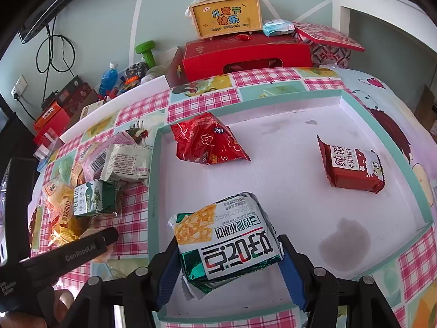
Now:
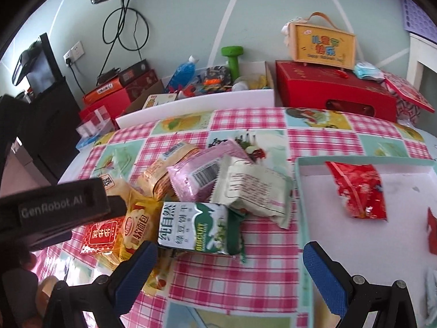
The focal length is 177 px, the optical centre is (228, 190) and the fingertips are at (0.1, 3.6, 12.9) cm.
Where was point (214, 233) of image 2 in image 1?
[93, 198]
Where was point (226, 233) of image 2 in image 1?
[100, 197]
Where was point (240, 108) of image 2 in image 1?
[139, 100]
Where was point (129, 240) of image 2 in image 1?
[61, 219]
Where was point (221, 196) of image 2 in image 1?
[105, 174]
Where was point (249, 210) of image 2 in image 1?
[124, 179]
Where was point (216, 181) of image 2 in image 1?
[104, 165]
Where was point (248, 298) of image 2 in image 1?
[128, 244]
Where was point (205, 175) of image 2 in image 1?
[97, 163]
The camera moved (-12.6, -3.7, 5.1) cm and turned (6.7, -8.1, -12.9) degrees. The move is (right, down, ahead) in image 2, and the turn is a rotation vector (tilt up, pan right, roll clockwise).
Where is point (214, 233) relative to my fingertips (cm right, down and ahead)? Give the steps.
Match in image 1: (93, 198)
Lens distortion: too large to triangulate
Depth by eye ≈ 13.3 cm
Right of the camera = (x - centre x) · depth / focal length = (214 - 228) · 13.3 / 177 = -1.1 cm
Down from the camera = (y - centre y) · depth / focal length = (233 - 190) · 13.3 / 177 = 3.2 cm
Offset = (right, down, depth) - fingertips = (-1.1, 3.2, 13.3) - (0.1, 3.6, 12.9) = (-1.2, -0.4, 0.4) cm
Between the fingers? yes
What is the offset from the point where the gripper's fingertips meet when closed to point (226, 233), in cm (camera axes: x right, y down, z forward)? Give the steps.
Match in image 1: (100, 197)
Lens distortion: too large to triangulate
Depth by eye ≈ 13.6 cm
Right of the camera = (x - centre x) · depth / focal length = (226 - 228) · 13.6 / 177 = -0.2 cm
Down from the camera = (y - centre y) · depth / focal length = (233 - 190) · 13.6 / 177 = 3.3 cm
Offset = (right, down, depth) - fingertips = (-0.2, 3.3, 13.6) - (0.1, 3.6, 12.9) = (-0.3, -0.3, 0.7) cm
Between the fingers? maybe
